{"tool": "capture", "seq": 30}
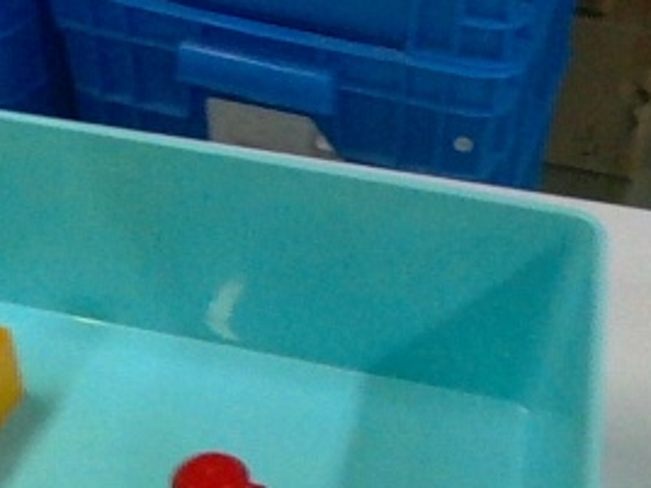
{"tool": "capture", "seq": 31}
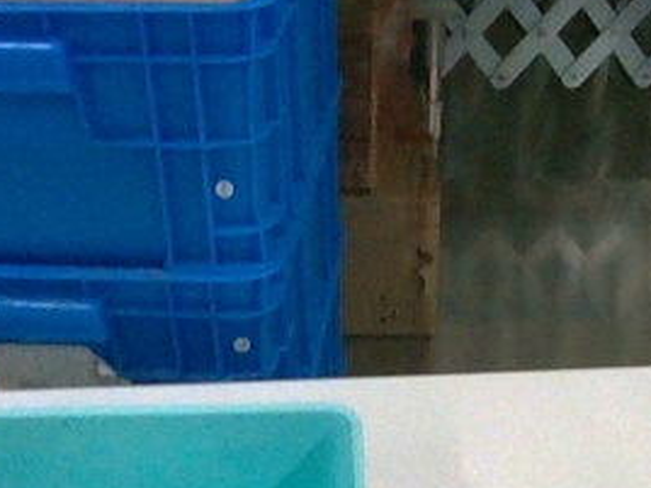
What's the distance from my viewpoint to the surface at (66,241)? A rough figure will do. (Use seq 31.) It's about 61 centimeters away.
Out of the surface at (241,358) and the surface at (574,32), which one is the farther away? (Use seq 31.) I'd go with the surface at (574,32).
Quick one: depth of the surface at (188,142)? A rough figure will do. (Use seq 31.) 57 centimeters, roughly.
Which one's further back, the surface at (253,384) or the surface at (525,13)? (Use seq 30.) The surface at (525,13) is further.
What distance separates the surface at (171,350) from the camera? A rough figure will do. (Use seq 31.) About 63 centimeters.
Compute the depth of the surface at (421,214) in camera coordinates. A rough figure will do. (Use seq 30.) The camera is 39 centimeters from the surface at (421,214).
